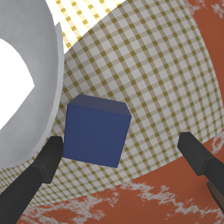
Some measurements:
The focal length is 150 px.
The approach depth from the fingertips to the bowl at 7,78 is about 2 centimetres.
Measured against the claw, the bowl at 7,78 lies left.
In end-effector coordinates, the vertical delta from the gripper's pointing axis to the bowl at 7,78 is 5 centimetres up.
